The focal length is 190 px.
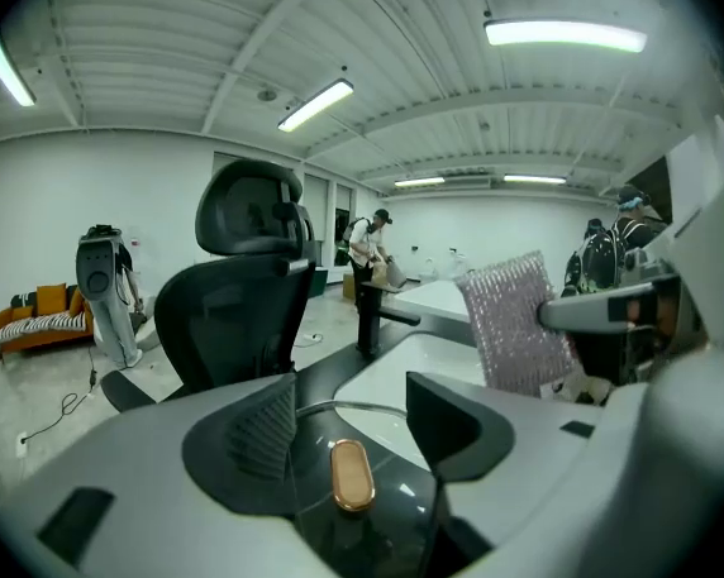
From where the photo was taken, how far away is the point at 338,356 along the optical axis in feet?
1.540

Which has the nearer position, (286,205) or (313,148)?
(286,205)

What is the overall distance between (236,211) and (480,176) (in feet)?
15.726

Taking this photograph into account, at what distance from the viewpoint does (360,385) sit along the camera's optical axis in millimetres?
387

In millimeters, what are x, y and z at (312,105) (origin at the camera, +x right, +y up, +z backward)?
(-529, 1986, -1521)

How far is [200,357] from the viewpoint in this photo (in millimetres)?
230

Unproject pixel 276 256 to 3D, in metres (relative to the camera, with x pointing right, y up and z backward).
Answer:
(-0.163, 0.062, -0.341)

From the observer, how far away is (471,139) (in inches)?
93.32

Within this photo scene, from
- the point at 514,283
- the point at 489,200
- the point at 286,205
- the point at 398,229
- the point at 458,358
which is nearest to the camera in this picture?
the point at 514,283

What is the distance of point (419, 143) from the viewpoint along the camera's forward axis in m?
2.763

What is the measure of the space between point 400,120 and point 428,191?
2.629m

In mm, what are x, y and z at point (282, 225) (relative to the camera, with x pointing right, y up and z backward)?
(-167, 133, -372)

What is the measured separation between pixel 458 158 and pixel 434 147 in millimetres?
590

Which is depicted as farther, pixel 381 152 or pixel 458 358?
pixel 381 152

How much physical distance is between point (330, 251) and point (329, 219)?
775 millimetres

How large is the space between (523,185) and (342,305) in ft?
15.445

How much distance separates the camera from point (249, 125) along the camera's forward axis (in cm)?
211.3

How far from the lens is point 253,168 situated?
28.1cm

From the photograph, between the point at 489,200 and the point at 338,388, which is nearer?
the point at 338,388

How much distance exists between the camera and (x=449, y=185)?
157.10 inches

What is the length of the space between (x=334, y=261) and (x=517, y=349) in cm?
464.2

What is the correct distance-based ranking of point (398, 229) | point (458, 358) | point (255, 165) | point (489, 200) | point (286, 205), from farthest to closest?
1. point (398, 229)
2. point (489, 200)
3. point (458, 358)
4. point (286, 205)
5. point (255, 165)

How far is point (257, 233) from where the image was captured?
31.9cm
